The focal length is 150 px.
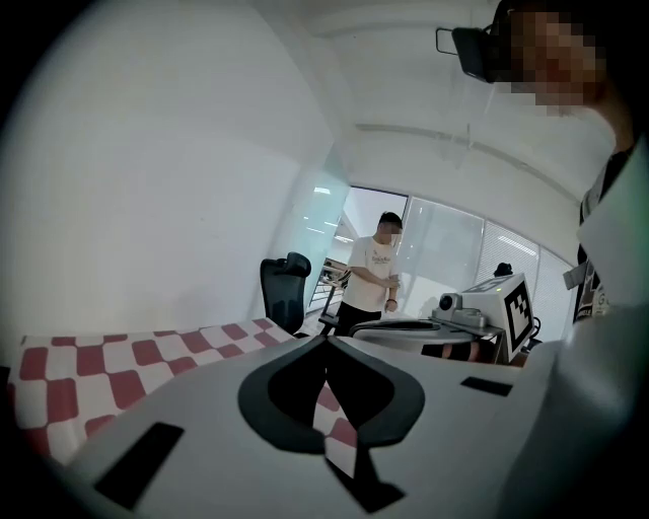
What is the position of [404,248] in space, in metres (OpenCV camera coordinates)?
(0.953, -0.166, 1.714)

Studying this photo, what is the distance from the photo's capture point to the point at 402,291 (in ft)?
5.547

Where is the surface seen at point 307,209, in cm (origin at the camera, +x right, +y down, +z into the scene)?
(-16.9, -53.5, 148.0)

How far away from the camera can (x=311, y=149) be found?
4.002 feet

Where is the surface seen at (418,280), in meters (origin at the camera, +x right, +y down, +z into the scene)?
(1.102, 0.208, 1.634)

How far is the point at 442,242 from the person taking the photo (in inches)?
61.49

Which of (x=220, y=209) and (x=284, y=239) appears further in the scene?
(x=284, y=239)

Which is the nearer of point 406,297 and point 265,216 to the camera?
point 265,216

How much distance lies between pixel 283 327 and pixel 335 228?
1522 mm

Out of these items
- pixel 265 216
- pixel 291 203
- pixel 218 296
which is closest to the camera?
pixel 218 296

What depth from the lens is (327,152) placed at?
4.660 ft

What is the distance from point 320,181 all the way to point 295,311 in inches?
51.04

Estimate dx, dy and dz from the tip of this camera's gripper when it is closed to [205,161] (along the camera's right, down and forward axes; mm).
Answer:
(-624, -577, 476)

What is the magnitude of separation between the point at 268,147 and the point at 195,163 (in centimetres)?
50.5

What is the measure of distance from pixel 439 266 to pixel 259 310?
2011mm

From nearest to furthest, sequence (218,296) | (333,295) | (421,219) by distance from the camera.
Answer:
(218,296) < (421,219) < (333,295)

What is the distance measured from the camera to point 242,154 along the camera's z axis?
2.441 ft

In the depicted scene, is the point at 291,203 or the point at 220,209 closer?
the point at 220,209

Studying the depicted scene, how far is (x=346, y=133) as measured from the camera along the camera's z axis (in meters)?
1.718

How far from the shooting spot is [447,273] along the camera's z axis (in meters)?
1.516

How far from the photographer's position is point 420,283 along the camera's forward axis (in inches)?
63.94

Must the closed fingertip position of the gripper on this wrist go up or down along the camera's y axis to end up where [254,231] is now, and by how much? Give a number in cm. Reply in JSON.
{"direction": "up", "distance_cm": 27.6}

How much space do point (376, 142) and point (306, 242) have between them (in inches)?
72.23

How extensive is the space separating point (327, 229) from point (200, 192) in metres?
1.473

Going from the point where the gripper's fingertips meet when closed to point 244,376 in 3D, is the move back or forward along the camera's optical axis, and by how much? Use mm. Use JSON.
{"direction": "back", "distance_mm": 55}

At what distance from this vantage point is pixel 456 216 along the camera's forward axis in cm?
150.8

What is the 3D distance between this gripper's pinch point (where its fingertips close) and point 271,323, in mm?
551
